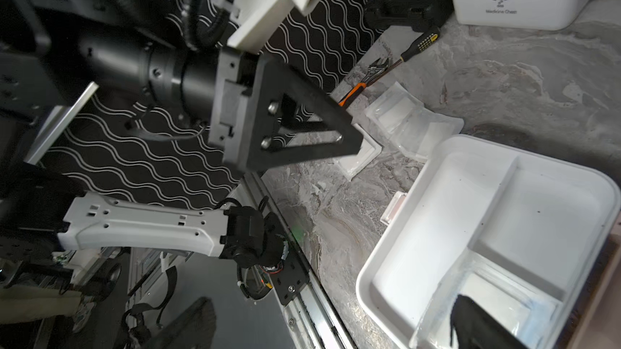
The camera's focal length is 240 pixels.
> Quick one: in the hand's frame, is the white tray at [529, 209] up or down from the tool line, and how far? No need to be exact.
The up/down offset of the white tray at [529, 209] from the tool axis, in the tool frame, is 0.05 m down.
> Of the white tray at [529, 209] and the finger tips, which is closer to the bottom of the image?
The finger tips are closer to the bottom edge than the white tray at [529, 209].
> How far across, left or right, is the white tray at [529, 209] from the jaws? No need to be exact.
The sideways correction needed to align the end effector with the white tray at [529, 209] is 0.19 m right.
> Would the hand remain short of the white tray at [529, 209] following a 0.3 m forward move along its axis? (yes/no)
No.
